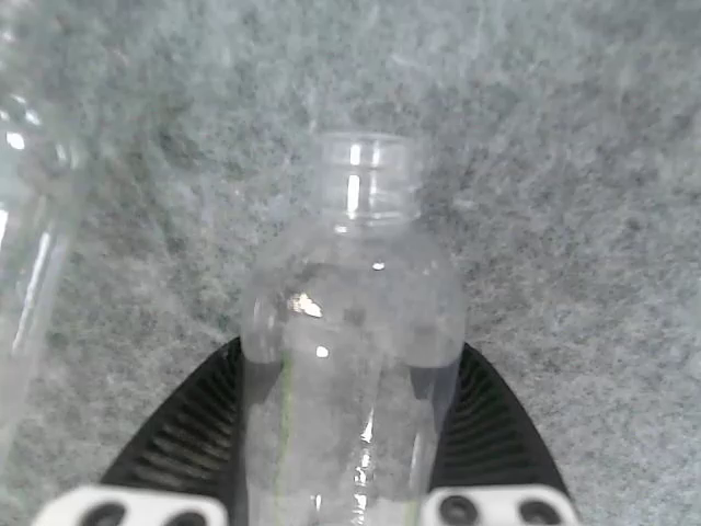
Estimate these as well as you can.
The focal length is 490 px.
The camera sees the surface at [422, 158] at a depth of 5 inches.
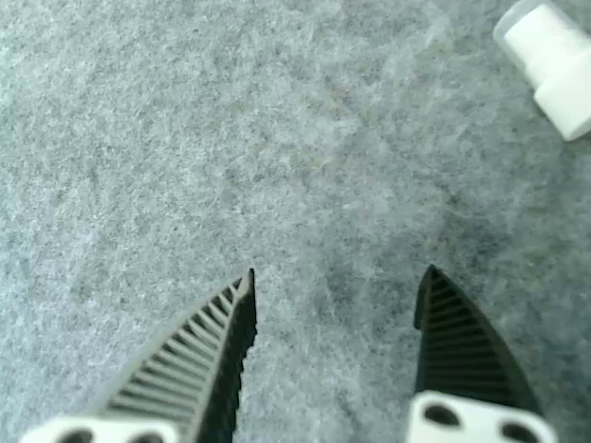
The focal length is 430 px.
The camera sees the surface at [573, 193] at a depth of 5 inches.
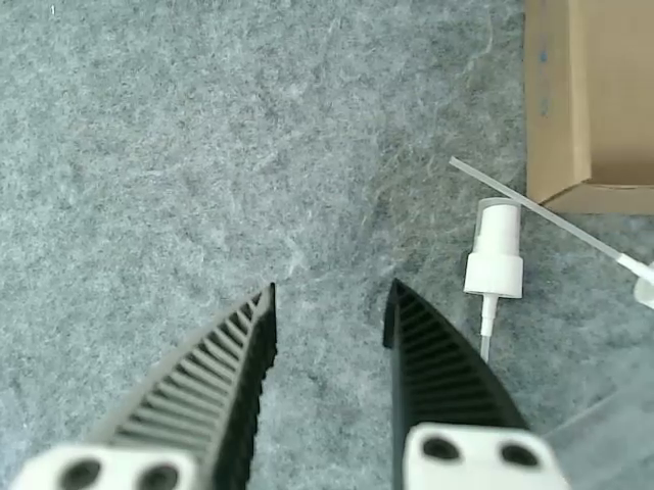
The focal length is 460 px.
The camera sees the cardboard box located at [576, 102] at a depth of 6 inches.
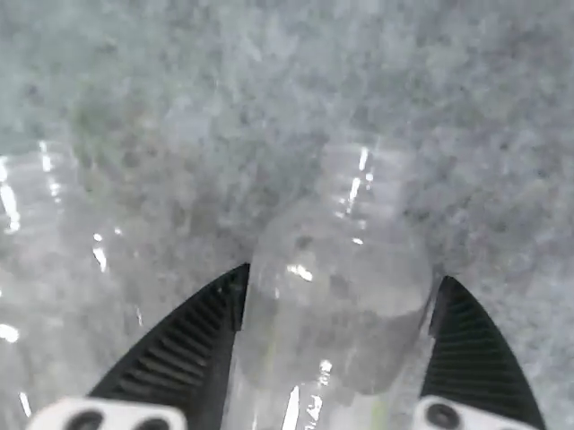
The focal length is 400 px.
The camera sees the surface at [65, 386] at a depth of 5 inches.
